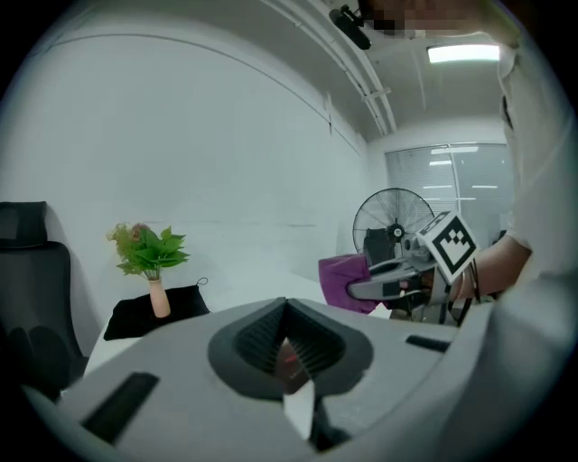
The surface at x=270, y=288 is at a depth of 62.3 cm.
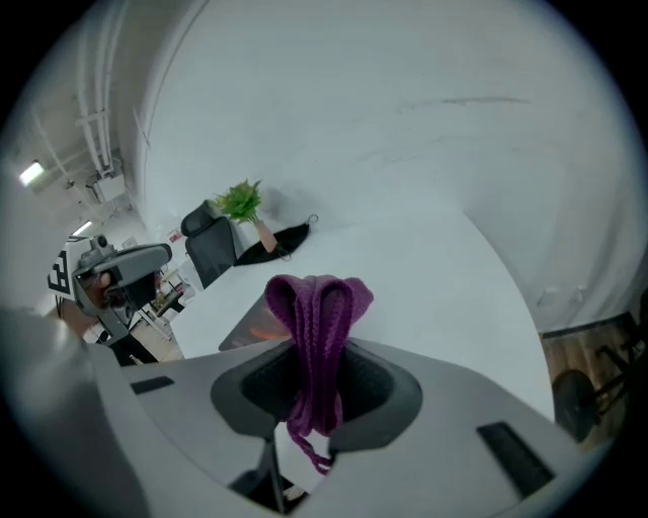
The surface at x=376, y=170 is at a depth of 40.0 cm.
